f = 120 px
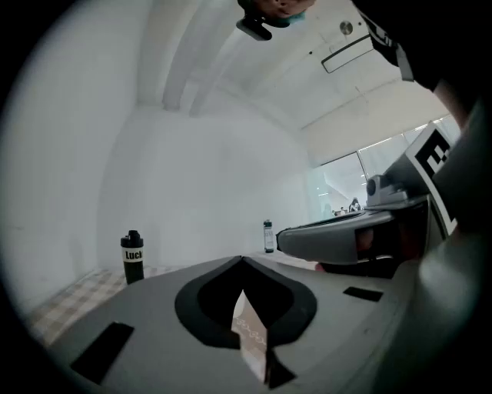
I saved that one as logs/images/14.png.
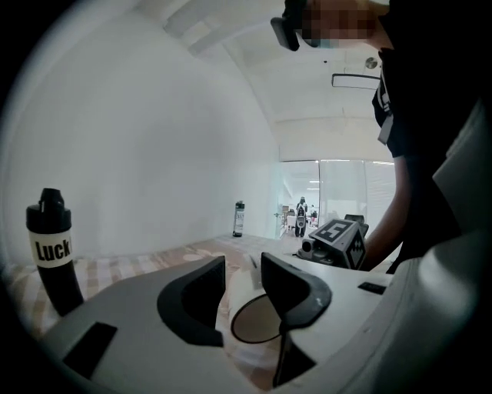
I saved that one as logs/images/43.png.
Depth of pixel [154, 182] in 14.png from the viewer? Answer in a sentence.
I'd estimate 20.1 inches.
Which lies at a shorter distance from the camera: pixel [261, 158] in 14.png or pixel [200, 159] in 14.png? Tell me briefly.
Pixel [200, 159] in 14.png, I think.
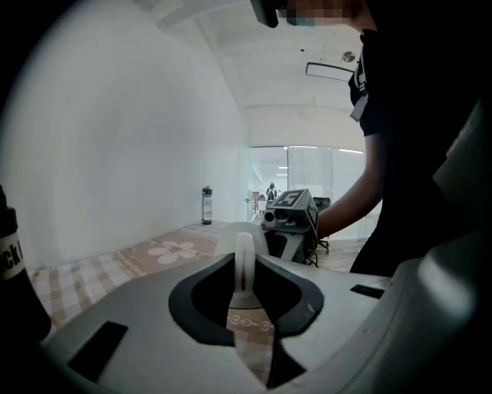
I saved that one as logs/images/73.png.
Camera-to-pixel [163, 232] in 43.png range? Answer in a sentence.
I'd say 16.5 inches.
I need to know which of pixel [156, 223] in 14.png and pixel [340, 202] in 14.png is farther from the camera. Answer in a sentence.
It would be pixel [340, 202] in 14.png.
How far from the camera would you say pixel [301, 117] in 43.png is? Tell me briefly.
93.7 inches, roughly.
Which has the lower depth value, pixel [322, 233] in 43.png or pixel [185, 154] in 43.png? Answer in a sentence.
The nearer one is pixel [322, 233] in 43.png.
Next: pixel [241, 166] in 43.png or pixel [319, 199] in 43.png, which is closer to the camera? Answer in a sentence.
The nearer one is pixel [241, 166] in 43.png.
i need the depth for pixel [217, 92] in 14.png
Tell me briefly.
Somewhere near 36.2 inches.
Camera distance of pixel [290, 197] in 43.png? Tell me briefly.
112.4 inches or so.
